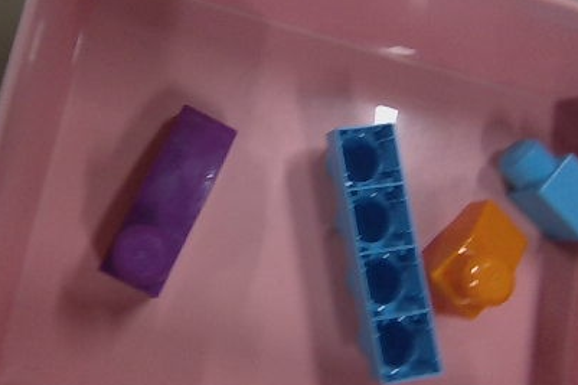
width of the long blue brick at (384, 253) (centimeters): 3.4
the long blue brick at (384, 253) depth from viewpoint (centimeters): 33.8
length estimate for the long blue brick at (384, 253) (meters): 0.129
